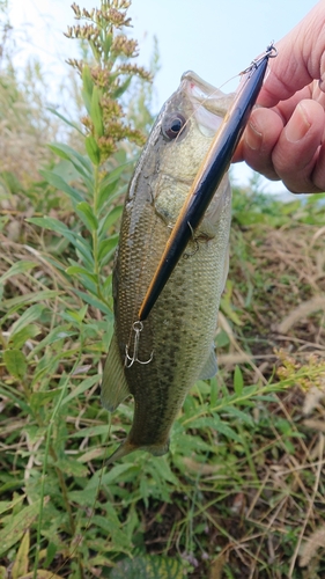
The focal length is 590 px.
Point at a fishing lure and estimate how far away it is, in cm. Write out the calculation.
Location: (209, 177)
Edge pixels: (140, 319), (272, 43)
Apparent size = sqrt((272 - 140)^2 + (319 - 43)^2) = 306 px
Actual size: about 11.0 cm
Depth = focal length * actual size / apparent size = 590 * 11.0 / 306 = 21.2 cm
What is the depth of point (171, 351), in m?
0.280
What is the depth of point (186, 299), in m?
0.274
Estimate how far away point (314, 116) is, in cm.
29.7
